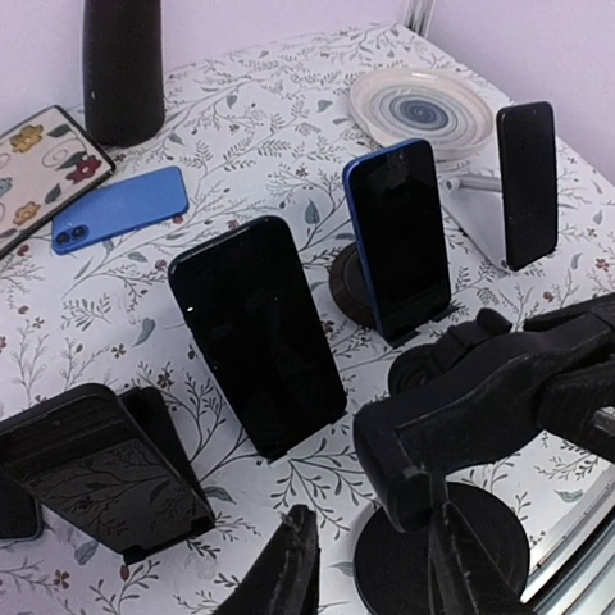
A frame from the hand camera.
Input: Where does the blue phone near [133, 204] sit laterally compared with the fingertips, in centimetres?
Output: 23.8 centimetres to the left
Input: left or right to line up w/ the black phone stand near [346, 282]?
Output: left
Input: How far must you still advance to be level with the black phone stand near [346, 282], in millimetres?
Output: 275 millimetres
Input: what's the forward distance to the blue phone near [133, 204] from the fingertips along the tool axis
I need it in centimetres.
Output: 32.4 centimetres
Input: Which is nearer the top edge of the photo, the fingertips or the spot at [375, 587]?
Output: the fingertips
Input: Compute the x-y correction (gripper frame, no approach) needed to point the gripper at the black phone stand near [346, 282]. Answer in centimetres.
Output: 2.3 centimetres to the left, 5.6 centimetres down
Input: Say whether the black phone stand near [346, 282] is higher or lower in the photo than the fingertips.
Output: higher
